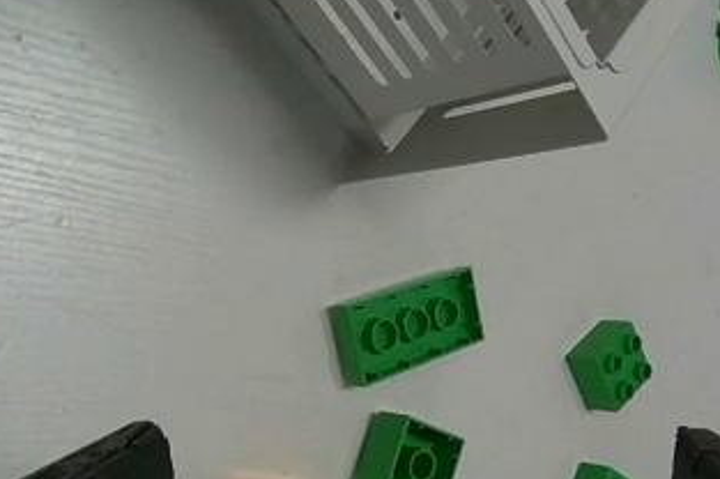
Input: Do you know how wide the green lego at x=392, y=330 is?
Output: 3.4 cm
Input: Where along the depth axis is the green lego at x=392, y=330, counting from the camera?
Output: 35.1 cm
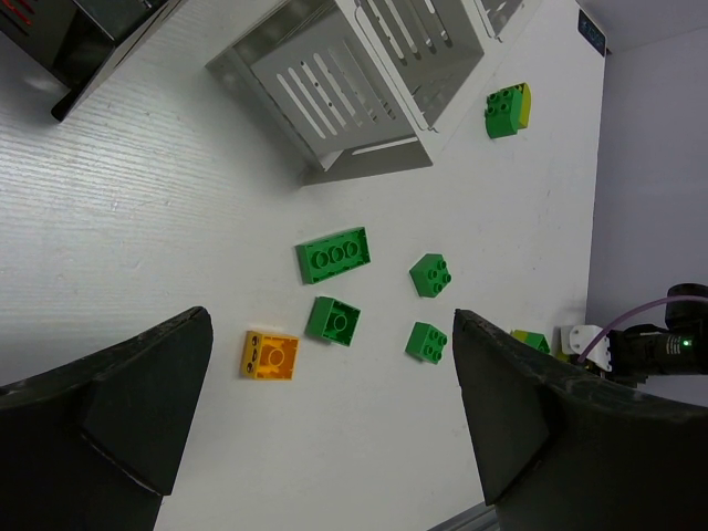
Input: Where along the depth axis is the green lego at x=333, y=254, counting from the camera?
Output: 35.0 cm
